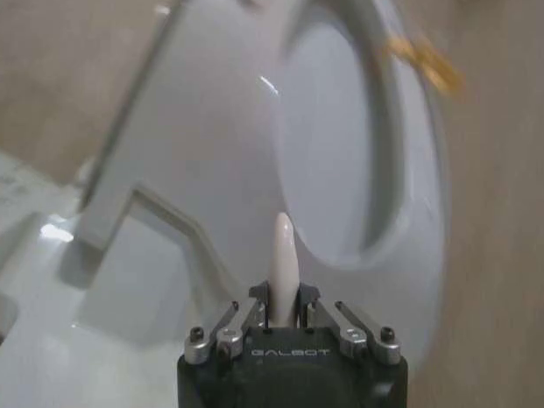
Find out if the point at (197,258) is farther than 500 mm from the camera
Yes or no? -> No.
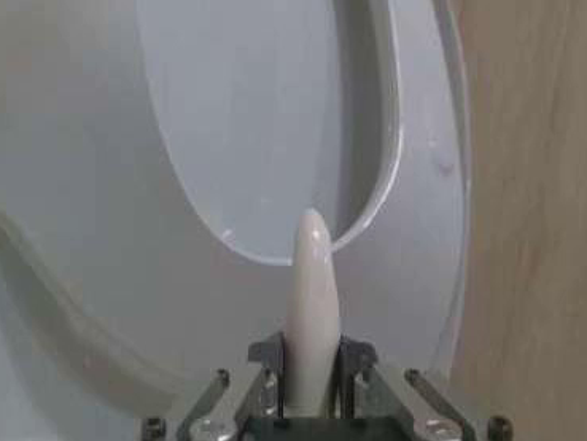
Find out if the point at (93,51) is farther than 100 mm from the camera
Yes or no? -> Yes.
